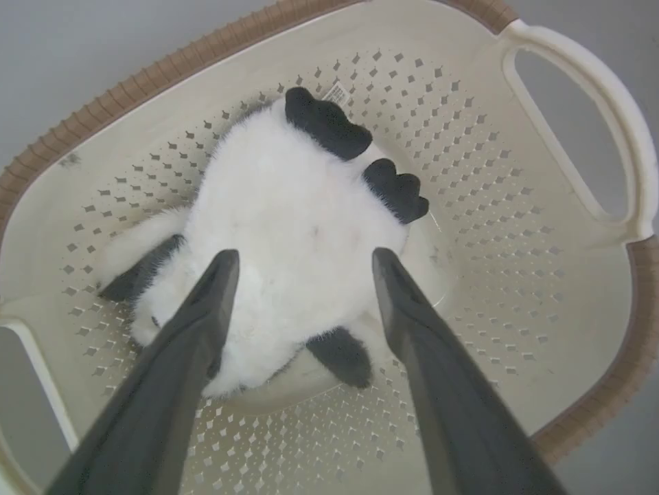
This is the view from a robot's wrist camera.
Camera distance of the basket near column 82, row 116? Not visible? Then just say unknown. 159 mm
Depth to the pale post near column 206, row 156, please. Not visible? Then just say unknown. unknown
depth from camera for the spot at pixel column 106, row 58 206 mm
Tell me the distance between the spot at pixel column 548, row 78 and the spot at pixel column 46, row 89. 427 mm
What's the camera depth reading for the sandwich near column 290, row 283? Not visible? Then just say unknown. unknown
